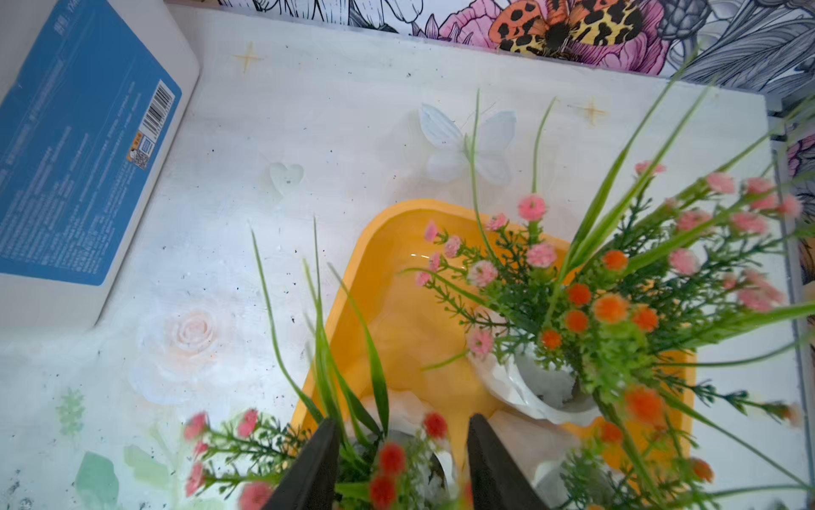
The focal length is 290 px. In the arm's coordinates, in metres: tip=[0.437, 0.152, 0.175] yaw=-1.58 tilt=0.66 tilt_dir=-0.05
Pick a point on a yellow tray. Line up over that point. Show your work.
Yellow tray: pixel (417, 333)
Spot straight below the gripper: (395, 363)
Offset right in the image ~ 0.020 m
Offset up in the image ~ 0.024 m
Image right, in the arm's axes = (cos(yaw), sin(yaw)) = (cos(-1.58), sin(-1.58)) = (-0.009, -1.000)
Image up, in the arm's axes = (-sin(yaw), cos(yaw)) = (1.000, -0.009)
Move = offset right * image right + offset up * image up = 0.020 * (-0.009, -1.000) + 0.024 * (1.000, -0.009) = (0.024, -0.020) m
New position = tip + move = (0.437, 0.152) + (0.024, -0.020) = (0.461, 0.132) m
Length of the move = sqrt(0.024**2 + (-0.020)**2) = 0.031 m
Lined up to begin with (within 0.02 m)? 0.031 >= 0.02, so no
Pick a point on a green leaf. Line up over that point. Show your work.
Green leaf: pixel (151, 473)
Spot straight below the gripper: (395, 363)
Offset right in the image ~ -0.202 m
Offset up in the image ~ -0.082 m
Image right, in the arm's axes = (cos(yaw), sin(yaw)) = (cos(-1.58), sin(-1.58)) = (-0.009, -1.000)
Image up, in the arm's axes = (-sin(yaw), cos(yaw)) = (1.000, -0.009)
Move = offset right * image right + offset up * image up = -0.202 * (-0.009, -1.000) + (-0.082) * (1.000, -0.009) = (-0.080, 0.203) m
New position = tip + move = (0.437, 0.152) + (-0.080, 0.203) = (0.357, 0.355) m
Length of the move = sqrt((-0.080)**2 + 0.203**2) = 0.218 m
Lined up to begin with (within 0.02 m)? 0.218 >= 0.02, so no
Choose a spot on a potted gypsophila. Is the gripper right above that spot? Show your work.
Potted gypsophila: pixel (669, 289)
Spot straight below the gripper: (395, 363)
Offset right in the image ~ 0.124 m
Offset up in the image ~ 0.047 m
Image right, in the arm's axes = (cos(yaw), sin(yaw)) = (cos(-1.58), sin(-1.58)) = (-0.009, -1.000)
Image up, in the arm's axes = (-sin(yaw), cos(yaw)) = (1.000, -0.009)
Move = offset right * image right + offset up * image up = 0.124 * (-0.009, -1.000) + 0.047 * (1.000, -0.009) = (0.046, -0.124) m
New position = tip + move = (0.437, 0.152) + (0.046, -0.124) = (0.483, 0.028) m
Length of the move = sqrt(0.046**2 + (-0.124)**2) = 0.132 m
Lined up (within 0.02 m)? 0.132 >= 0.02, so no
